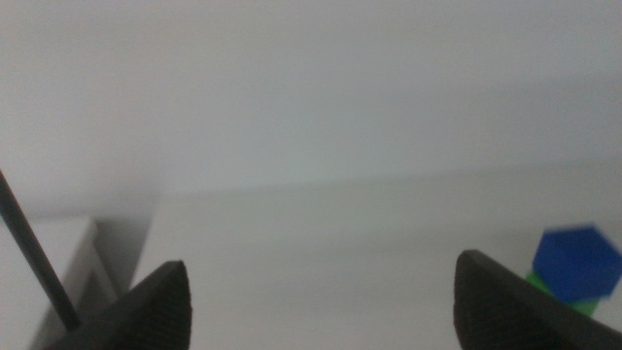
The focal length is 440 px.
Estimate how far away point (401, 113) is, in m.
0.672
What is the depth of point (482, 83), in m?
0.651
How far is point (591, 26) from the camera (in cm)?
61.1
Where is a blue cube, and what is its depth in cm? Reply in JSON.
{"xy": [577, 261], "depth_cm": 37.4}
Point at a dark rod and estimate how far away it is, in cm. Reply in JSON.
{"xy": [12, 212], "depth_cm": 49.5}
